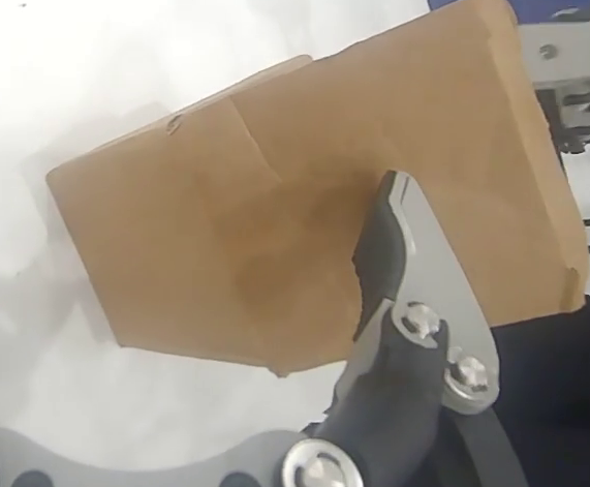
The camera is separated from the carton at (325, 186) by 14 cm.
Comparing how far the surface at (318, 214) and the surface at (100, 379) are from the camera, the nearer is the surface at (318, 214).
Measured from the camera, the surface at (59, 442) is 18 cm away.
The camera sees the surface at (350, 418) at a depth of 8 cm.
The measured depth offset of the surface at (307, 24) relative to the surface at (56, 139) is 16 cm.
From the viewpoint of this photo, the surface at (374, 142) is 14 cm away.
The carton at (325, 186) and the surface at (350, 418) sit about 7 cm from each other.
